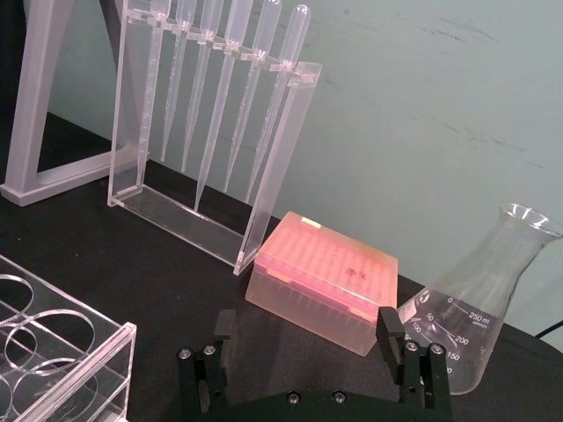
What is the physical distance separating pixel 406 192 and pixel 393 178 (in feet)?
0.128

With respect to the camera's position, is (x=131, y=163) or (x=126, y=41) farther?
(x=131, y=163)

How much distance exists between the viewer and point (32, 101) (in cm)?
28.1

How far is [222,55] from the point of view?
662 mm

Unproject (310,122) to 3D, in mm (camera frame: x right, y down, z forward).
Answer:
(58, -170, 661)

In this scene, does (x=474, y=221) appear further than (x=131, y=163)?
Yes

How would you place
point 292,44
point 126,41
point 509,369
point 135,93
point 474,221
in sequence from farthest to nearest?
1. point 474,221
2. point 509,369
3. point 135,93
4. point 126,41
5. point 292,44

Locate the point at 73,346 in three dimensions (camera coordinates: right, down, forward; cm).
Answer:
(-12.8, 8.3, 21.2)

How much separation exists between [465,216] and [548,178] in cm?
14.0

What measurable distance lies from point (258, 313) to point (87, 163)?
0.254 m

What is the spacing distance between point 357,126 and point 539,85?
28.2 centimetres

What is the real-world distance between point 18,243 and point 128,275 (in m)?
0.091

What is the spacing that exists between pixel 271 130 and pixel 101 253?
7.02 inches

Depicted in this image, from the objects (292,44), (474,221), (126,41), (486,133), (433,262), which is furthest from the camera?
(433,262)

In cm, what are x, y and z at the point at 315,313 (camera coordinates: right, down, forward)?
(2.8, 8.2, 28.0)

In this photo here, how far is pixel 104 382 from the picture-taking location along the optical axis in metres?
0.151

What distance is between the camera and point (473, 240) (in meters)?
0.659

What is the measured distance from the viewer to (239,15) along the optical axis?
253 millimetres

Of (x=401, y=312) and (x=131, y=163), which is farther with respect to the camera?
(x=131, y=163)

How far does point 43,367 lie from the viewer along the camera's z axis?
0.198 metres

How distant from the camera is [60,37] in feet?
0.890

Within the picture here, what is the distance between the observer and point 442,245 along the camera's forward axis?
0.682 m

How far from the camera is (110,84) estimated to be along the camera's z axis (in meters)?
0.770
